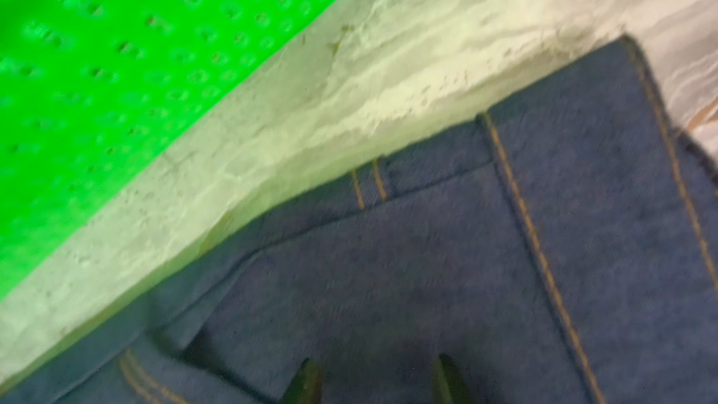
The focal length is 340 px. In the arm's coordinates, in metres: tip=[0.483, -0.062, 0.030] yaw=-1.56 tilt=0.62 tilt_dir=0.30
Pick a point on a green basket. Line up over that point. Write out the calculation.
Green basket: at (99, 0)
Where the gripper would land: (375, 362)
Offset right in the picture ≈ -0.036 m
Offset up in the picture ≈ 0.074 m
Picture right, in the arm's axes = (cos(yaw), sin(yaw)) = (cos(-1.56), sin(-1.56)) = (0.011, -1.000)
Picture up, in the arm's axes = (-sin(yaw), cos(yaw)) = (1.000, 0.011)
Move = offset right · picture right + offset up · picture up = -0.036 · (0.011, -1.000) + 0.074 · (1.000, 0.011) = (0.074, 0.037) m
Target = tip + move = (0.483, -0.062) + (0.074, 0.037) = (0.557, -0.025) m
Distance to move = √(0.074² + 0.037²) = 0.083 m
Lined up already (within 0.02 m)? 0.083 ≥ 0.02, so no
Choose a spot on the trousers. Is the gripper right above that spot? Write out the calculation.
Trousers: at (552, 244)
Where the gripper would land: (375, 362)
Offset right in the picture ≈ 0.051 m
Offset up in the picture ≈ 0.032 m
Picture right, in the arm's axes = (cos(yaw), sin(yaw)) = (cos(-1.56), sin(-1.56)) = (0.011, -1.000)
Picture up, in the arm's axes = (-sin(yaw), cos(yaw)) = (1.000, 0.011)
Move = offset right · picture right + offset up · picture up = 0.051 · (0.011, -1.000) + 0.032 · (1.000, 0.011) = (0.033, -0.051) m
Target = tip + move = (0.483, -0.062) + (0.033, -0.051) = (0.516, -0.113) m
Distance to move = √(0.033² + (-0.051)²) = 0.061 m
Lined up (within 0.02 m)? 0.061 ≥ 0.02, so no
